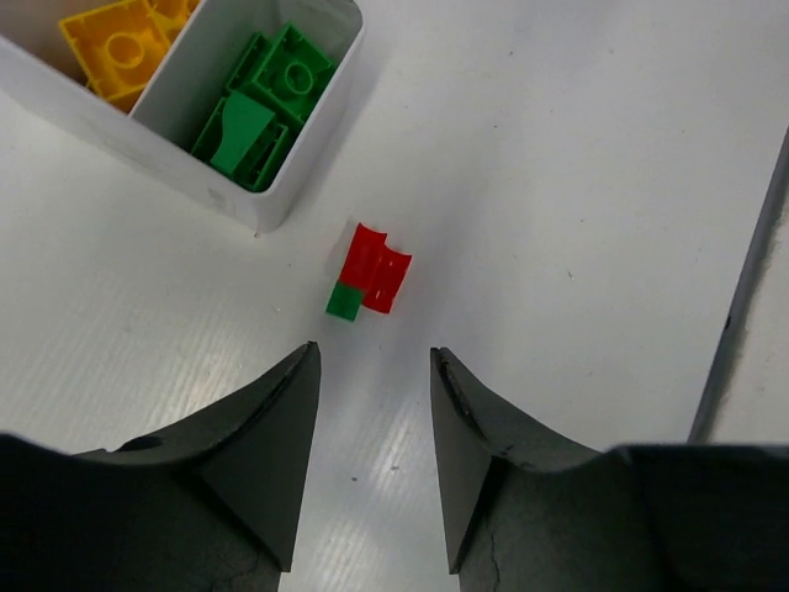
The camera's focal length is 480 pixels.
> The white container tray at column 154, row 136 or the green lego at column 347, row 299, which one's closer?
The white container tray.
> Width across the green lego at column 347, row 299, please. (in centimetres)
1.6 cm.
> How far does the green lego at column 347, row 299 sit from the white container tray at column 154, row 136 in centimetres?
11.6 cm.
